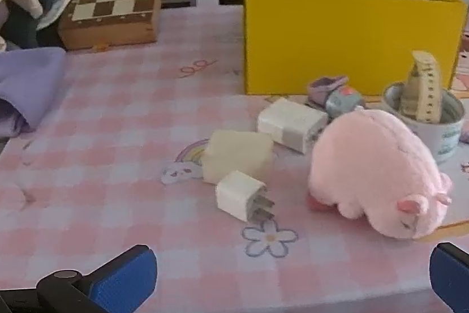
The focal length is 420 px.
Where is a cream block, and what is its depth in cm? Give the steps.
Pixel: (236, 154)
Endpoints: (200, 157), (271, 157)
Apparent size = 271 - 200 = 71 px
Real size: about 5.8 cm
Distance = focal length * real size / apparent size = 420 * 5.8 / 71 = 34.3 cm
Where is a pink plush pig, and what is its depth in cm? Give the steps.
Pixel: (378, 170)
Endpoints: (314, 142), (451, 201)
Apparent size = sqrt((451 - 314)^2 + (201 - 142)^2) = 149 px
Real size: about 10.8 cm
Distance = focal length * real size / apparent size = 420 * 10.8 / 149 = 30.4 cm
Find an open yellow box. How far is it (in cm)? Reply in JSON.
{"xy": [349, 31], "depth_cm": 42.3}
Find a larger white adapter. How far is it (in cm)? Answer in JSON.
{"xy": [291, 124], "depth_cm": 37.8}
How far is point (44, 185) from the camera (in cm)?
33.1
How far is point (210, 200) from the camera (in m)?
0.333
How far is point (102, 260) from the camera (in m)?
0.275
